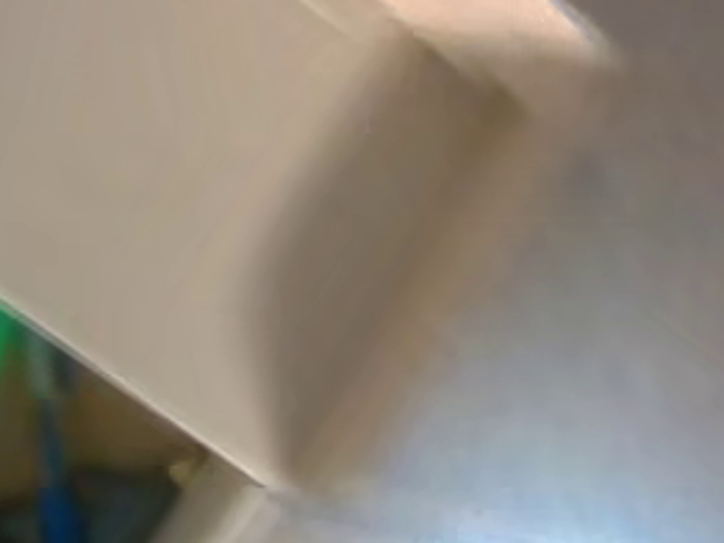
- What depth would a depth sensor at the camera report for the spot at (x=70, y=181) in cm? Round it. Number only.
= 22
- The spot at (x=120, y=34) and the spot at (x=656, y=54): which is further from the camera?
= spot at (x=656, y=54)
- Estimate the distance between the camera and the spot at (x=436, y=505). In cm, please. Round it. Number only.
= 34
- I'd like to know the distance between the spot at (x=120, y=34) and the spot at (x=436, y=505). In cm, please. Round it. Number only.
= 21
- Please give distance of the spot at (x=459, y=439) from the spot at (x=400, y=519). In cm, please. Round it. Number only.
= 4
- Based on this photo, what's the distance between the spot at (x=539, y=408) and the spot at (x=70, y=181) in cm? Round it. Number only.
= 20
